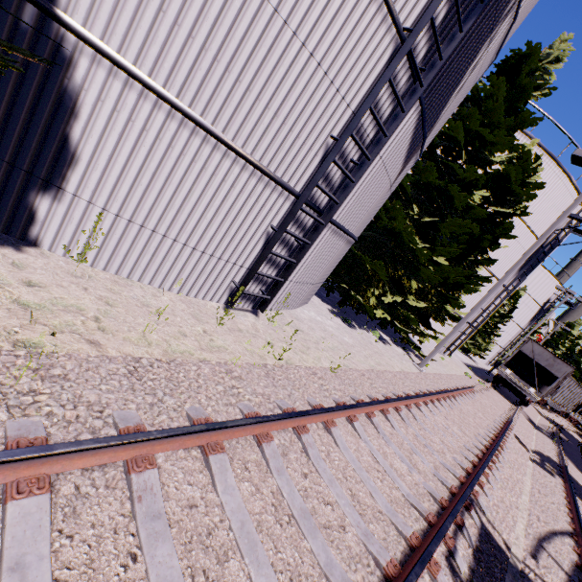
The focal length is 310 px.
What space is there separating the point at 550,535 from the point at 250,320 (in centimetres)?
839

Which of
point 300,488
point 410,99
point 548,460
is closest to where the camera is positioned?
point 300,488

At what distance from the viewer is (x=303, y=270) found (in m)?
7.98

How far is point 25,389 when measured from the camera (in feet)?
8.86

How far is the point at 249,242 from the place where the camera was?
6.11 metres

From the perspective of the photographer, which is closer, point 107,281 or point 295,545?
point 295,545

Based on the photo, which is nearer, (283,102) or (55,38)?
(55,38)

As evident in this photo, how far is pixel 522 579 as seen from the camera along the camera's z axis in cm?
486

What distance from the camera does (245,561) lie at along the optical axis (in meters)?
2.54

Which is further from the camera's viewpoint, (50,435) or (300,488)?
(300,488)

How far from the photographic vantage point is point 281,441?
4.02m

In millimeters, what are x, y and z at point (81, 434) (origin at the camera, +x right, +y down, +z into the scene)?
(-1771, 1221, 2612)

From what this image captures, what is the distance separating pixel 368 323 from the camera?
47.9ft

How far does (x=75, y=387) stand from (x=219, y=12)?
15.4 ft

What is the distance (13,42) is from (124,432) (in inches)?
174

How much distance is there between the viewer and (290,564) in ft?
9.07

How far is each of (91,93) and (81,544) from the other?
4.71m

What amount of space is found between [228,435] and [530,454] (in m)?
15.1

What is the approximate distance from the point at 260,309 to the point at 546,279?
125 ft

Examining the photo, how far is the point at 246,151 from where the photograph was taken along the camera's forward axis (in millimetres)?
5007

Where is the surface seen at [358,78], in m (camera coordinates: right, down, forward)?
(1.14, -3.62, 5.26)

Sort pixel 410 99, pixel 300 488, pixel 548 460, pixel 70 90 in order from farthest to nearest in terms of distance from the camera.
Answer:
pixel 548 460, pixel 410 99, pixel 70 90, pixel 300 488

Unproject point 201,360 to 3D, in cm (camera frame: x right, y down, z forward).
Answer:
(-135, 106, 465)
